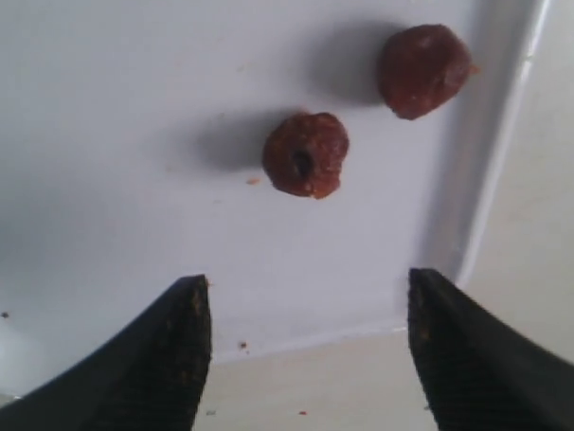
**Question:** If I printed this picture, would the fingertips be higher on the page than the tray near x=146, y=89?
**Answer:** No.

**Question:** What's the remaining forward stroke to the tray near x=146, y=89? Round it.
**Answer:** Approximately 4 cm.

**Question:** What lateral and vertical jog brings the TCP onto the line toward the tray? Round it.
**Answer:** 5 cm left / 5 cm up.

